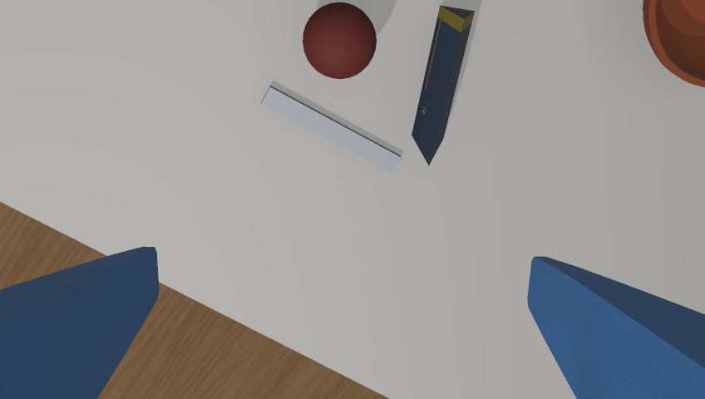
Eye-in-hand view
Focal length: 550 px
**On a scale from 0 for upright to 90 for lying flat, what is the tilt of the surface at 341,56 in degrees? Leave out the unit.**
78

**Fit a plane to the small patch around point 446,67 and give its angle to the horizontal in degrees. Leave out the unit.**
90

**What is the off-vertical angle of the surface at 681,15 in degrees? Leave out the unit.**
90

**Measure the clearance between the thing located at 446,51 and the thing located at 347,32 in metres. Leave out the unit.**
0.039

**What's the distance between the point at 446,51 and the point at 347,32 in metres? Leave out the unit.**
0.059

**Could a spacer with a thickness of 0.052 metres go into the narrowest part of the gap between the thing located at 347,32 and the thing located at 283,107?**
no

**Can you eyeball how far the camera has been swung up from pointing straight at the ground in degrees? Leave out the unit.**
27

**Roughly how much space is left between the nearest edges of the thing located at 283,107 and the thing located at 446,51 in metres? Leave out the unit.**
0.016

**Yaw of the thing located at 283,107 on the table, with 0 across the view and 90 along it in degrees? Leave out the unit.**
31

